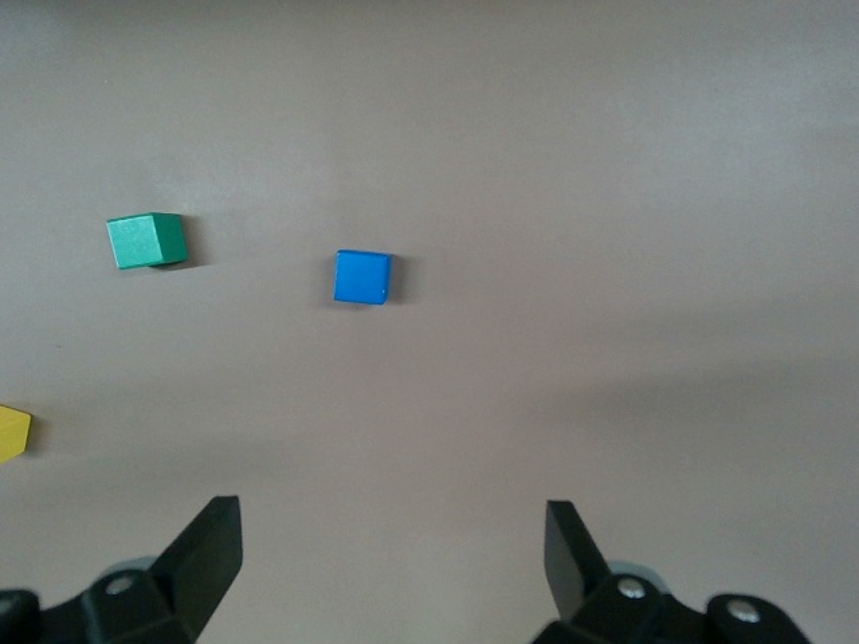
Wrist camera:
Looking at the gripper camera image, is the blue cube at pixel (361, 278) narrower than 2 centimetres?
1: Yes 2: No
-> 2: No
In the wrist camera's frame, what's the left/right, up/down and forward/back translation from the blue cube at pixel (361, 278) to the green cube at pixel (146, 240)?
1: right by 21 centimetres / down by 4 centimetres / back by 1 centimetre 2: right by 21 centimetres / up by 4 centimetres / back by 1 centimetre 3: left by 21 centimetres / up by 4 centimetres / back by 1 centimetre 4: left by 21 centimetres / down by 4 centimetres / back by 1 centimetre
-> 3: left by 21 centimetres / up by 4 centimetres / back by 1 centimetre
